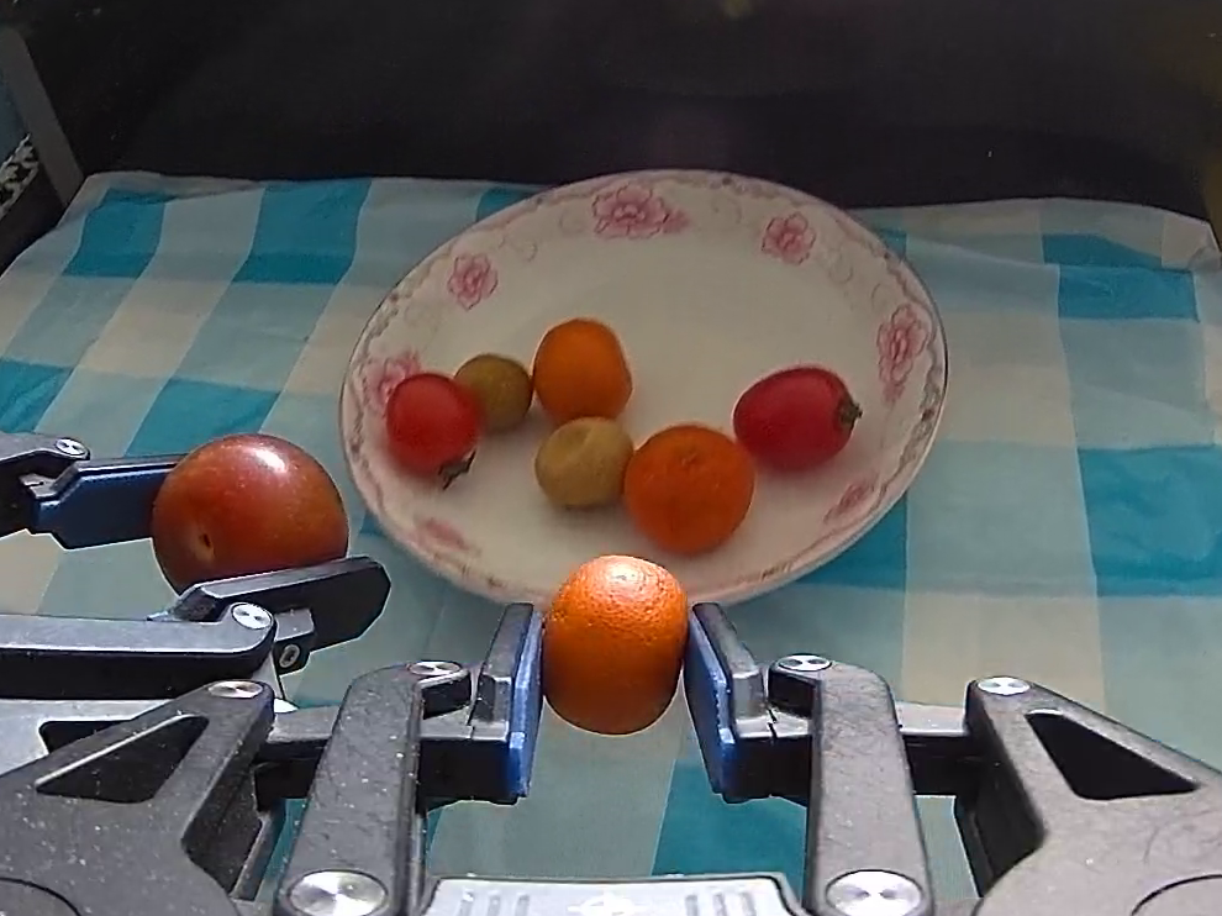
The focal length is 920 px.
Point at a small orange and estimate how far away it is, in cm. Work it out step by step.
Position in the image: (615, 638)
Edges: (615, 556), (615, 735)
Size in pixels = 735 − 556 = 179 px
Real size ≈ 2.7 cm
Depth = focal length × real size / size in pixels = 920 × 2.7 / 179 = 13.9 cm
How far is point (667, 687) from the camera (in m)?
0.130
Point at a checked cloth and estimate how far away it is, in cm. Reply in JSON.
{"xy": [1138, 447], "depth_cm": 25.4}
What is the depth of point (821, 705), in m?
0.089
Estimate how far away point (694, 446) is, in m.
0.241
